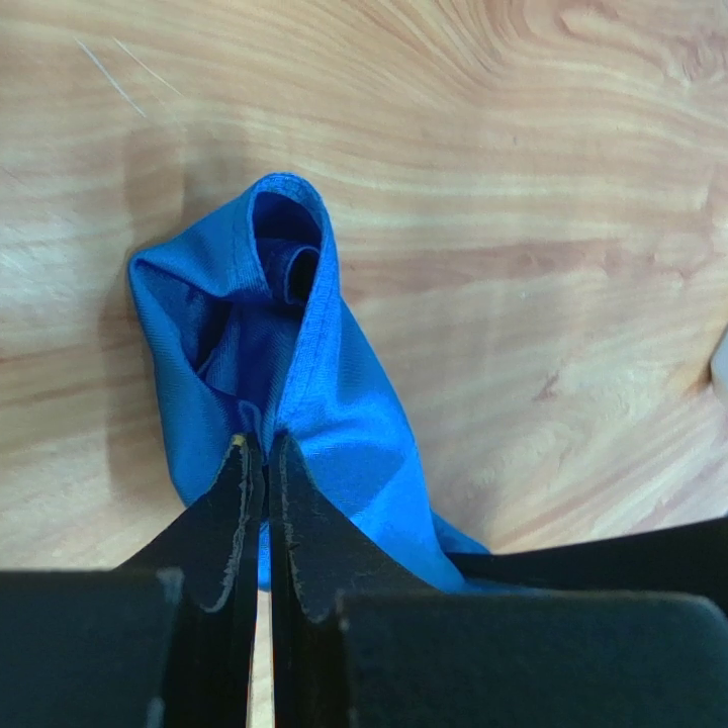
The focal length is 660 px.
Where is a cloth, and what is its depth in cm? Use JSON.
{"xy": [267, 367], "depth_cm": 15.0}
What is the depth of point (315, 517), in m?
0.096
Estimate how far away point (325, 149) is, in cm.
18.4
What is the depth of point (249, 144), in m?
0.167
